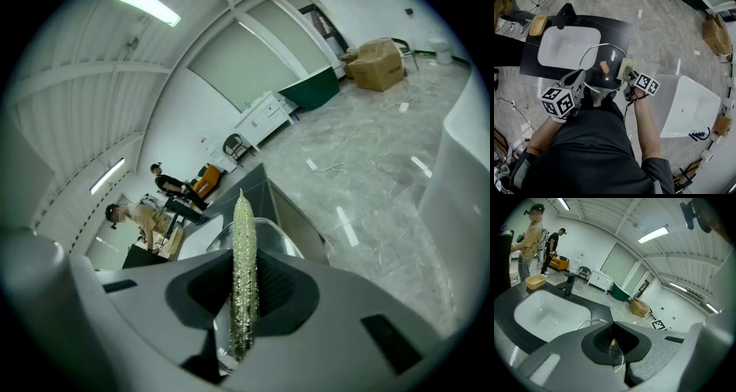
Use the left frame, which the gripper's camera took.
Tell me the distance between the camera and the lid at (x=271, y=234). [centimeters] A rough figure will do. Spell it out.
Answer: Twenty centimetres.
Give me the depth of pixel (x=220, y=224). [centimeters] A rough figure will do. Spell it out.
Answer: Thirty-nine centimetres.
How much farther from the viewer is pixel (x=190, y=167) than pixel (x=326, y=221)? [centimeters] A rough figure will do. Spell it out.
Answer: Two hundred seventy-seven centimetres.
From this vantage point, how far off is pixel (x=322, y=112)? [centimeters] A rough figure will do. Spell it out.
Answer: One hundred fifty-four centimetres.
Any idea how far pixel (x=235, y=150) is from the lid at (x=271, y=234)? [centimeters] A rough figure will do. Spell it out.
Answer: Two hundred seventy-seven centimetres.
Estimate the distance between the camera and pixel (x=277, y=184). [centimeters] A rough figure will do. Spell it out.
Answer: One hundred forty-five centimetres.
the depth at pixel (x=235, y=150)? [centimeters] A rough figure will do. Spell it out.
Answer: Two hundred seventy-three centimetres.
How far does the camera sit from pixel (x=294, y=92)? [centimeters] A rough figure will do. Spell it out.
Answer: One hundred sixty-two centimetres.
